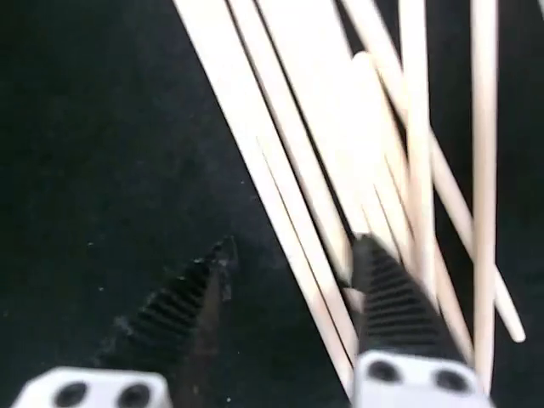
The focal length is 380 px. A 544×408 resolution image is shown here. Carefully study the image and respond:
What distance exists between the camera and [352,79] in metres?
0.110

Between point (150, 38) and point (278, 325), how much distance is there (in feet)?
0.327

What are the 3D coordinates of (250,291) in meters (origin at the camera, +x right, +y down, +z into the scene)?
(-0.006, 0.032, 0.132)

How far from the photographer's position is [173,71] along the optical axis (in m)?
0.108

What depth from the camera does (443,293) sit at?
13.3 cm

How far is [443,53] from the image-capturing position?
10.8 cm

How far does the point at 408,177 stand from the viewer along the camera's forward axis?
0.120 metres

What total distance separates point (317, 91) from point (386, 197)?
4.0 cm

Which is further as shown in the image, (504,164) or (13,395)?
(13,395)

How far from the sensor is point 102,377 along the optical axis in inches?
2.98

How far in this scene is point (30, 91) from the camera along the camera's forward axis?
109mm

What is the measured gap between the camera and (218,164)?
117 millimetres

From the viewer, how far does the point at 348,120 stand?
0.113 metres

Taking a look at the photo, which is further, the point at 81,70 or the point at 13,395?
the point at 13,395

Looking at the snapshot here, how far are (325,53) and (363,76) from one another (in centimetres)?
1.3

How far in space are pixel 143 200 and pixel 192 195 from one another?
1.5cm

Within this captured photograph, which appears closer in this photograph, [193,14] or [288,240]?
[193,14]

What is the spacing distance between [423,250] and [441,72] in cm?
5.4

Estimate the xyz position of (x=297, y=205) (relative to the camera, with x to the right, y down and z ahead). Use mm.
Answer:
(9, 2, 122)

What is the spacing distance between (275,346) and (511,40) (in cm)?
12.1

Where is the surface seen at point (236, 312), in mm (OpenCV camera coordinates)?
(-11, 39, 134)
